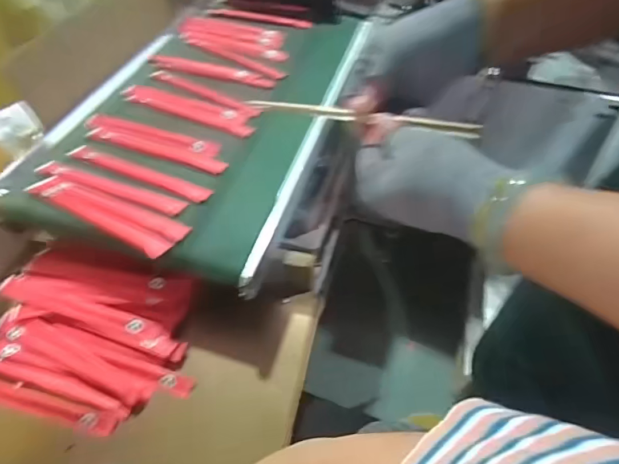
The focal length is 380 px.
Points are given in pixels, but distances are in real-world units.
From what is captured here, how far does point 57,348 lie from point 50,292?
86 mm

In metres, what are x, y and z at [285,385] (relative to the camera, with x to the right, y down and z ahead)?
(-0.032, 0.203, 0.503)

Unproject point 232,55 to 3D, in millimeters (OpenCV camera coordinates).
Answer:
(-156, -356, 769)

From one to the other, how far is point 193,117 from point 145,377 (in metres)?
0.404

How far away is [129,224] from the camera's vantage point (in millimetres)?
506

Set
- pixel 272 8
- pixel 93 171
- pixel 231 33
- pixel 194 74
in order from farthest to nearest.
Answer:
pixel 272 8
pixel 231 33
pixel 194 74
pixel 93 171

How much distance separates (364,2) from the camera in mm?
857

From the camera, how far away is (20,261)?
0.606 m

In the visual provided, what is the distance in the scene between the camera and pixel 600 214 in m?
0.173

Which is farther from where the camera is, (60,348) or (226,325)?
(226,325)

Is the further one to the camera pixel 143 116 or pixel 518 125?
pixel 518 125

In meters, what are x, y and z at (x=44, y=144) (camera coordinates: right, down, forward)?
(-0.420, -0.139, 0.604)

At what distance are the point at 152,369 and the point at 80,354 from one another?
0.100m

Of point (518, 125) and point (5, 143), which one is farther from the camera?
point (5, 143)

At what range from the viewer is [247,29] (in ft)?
2.665

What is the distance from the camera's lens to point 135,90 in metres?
0.668

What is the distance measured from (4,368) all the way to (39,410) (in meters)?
0.074

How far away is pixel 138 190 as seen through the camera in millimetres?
544

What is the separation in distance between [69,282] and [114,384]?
0.575 feet

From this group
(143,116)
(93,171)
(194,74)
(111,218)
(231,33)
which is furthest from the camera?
(231,33)

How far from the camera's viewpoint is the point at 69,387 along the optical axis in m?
0.488

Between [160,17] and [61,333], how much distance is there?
0.707m

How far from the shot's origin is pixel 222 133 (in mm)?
617
